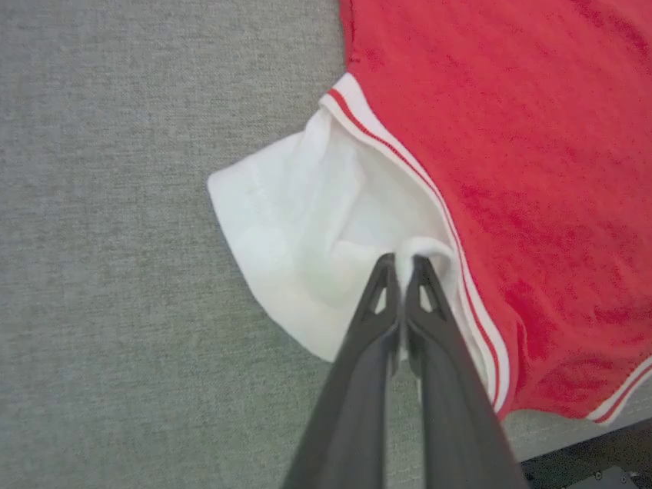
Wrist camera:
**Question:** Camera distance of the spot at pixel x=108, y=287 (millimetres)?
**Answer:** The spot at pixel x=108, y=287 sits about 142 millimetres away.

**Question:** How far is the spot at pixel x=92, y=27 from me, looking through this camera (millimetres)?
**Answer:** 152 millimetres or so.

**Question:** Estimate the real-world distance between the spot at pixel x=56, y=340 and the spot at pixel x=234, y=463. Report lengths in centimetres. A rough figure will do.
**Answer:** Close to 7 centimetres.

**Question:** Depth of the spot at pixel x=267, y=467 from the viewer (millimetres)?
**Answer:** Maybe 146 millimetres.

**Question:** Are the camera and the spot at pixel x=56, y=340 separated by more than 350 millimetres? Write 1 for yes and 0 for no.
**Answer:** 0

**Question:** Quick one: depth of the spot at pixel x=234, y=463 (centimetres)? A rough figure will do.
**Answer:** The depth is 14 centimetres.

